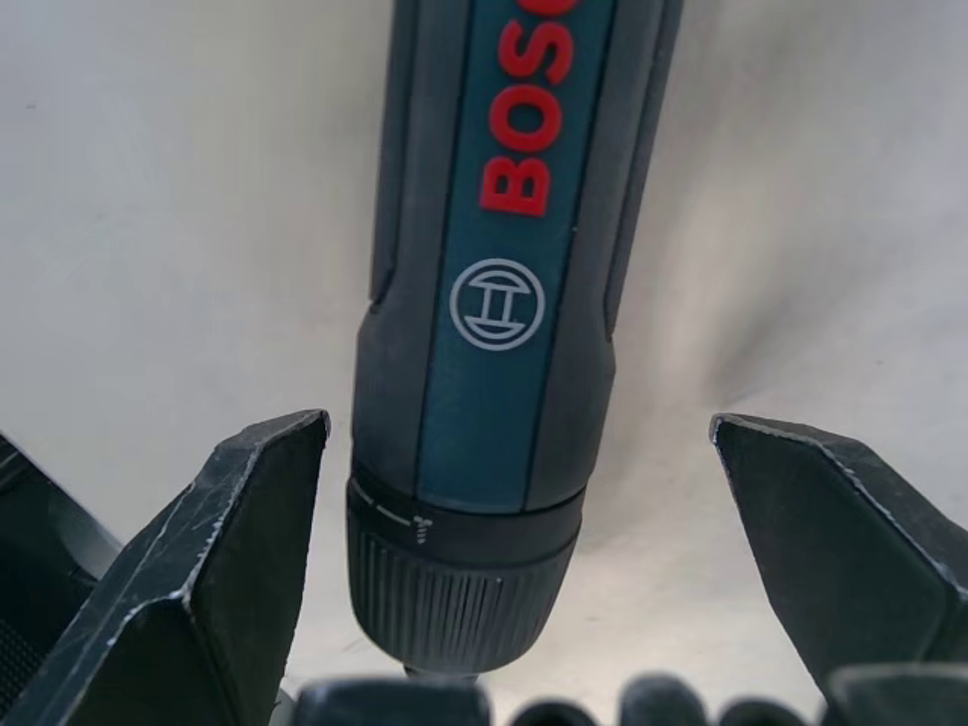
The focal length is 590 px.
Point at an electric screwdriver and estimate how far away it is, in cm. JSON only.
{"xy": [522, 112], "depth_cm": 6.4}
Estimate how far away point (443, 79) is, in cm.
6.6
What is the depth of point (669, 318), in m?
0.10
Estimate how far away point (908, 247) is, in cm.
9.2
